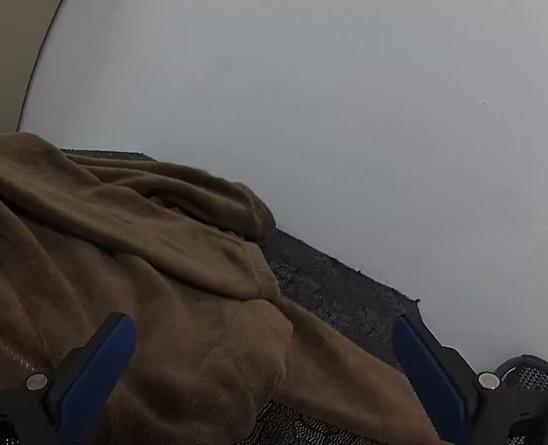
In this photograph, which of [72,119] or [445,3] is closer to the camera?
[445,3]

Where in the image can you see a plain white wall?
[309,93]

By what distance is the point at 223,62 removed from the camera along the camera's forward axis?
750 mm

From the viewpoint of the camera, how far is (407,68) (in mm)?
621

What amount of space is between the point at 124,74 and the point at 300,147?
2.031 feet

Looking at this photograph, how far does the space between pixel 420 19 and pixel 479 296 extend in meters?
0.688

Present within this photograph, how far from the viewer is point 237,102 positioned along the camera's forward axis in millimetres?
762

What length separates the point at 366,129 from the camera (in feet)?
2.243

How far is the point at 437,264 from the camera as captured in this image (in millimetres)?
688

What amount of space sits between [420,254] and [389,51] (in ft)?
1.575

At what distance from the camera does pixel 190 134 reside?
2.688 feet

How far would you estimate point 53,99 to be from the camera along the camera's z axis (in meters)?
0.974

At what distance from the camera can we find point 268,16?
2.250 feet

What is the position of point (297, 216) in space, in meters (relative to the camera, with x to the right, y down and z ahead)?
(0.058, -0.013, 0.773)

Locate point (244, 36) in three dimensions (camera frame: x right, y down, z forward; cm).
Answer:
(-7.2, -47.9, 71.7)

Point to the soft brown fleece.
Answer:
[79, 262]

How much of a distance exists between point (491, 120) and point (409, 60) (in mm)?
238

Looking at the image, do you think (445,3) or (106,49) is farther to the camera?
(106,49)
